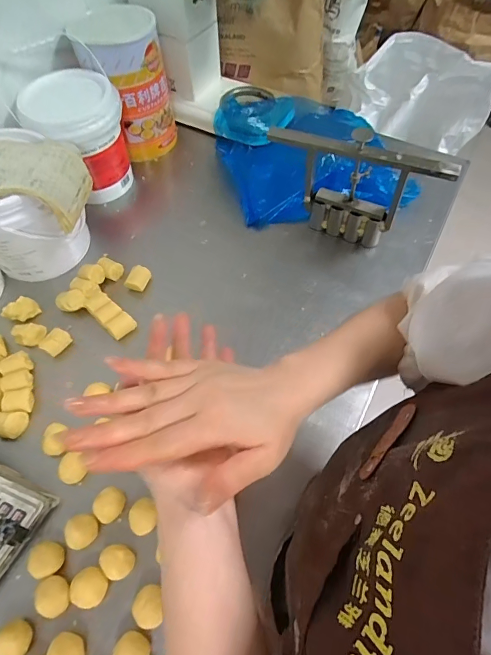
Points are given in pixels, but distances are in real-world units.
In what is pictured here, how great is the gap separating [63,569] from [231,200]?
29.26 inches

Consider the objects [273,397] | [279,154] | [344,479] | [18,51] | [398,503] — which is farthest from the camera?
[279,154]

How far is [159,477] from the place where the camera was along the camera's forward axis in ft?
0.917

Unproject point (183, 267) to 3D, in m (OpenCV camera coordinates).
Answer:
(-0.129, -0.125, 0.805)

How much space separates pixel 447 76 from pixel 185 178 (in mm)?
788

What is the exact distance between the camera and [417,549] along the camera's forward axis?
0.202 meters

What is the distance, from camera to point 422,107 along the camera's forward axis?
1.067 meters

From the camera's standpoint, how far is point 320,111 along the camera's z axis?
3.455ft

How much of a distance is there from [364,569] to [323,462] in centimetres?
39.3

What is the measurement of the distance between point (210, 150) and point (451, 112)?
2.178 ft

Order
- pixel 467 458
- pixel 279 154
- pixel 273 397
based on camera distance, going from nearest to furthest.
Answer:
pixel 467 458, pixel 273 397, pixel 279 154

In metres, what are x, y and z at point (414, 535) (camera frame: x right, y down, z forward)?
(0.092, 0.113, 0.210)

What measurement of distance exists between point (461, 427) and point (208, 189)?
782 millimetres

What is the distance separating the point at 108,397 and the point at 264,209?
0.677 metres

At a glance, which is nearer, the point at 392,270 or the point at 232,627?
the point at 232,627

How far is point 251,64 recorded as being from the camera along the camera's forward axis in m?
1.031

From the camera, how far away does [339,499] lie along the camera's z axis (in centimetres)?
30.1

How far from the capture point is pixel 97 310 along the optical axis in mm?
711

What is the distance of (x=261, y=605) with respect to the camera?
490mm

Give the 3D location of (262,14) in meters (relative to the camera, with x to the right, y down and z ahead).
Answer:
(0.041, -0.757, 0.937)

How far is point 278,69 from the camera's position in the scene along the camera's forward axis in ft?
3.406

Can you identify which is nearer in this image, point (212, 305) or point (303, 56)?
point (212, 305)

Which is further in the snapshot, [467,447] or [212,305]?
[212,305]
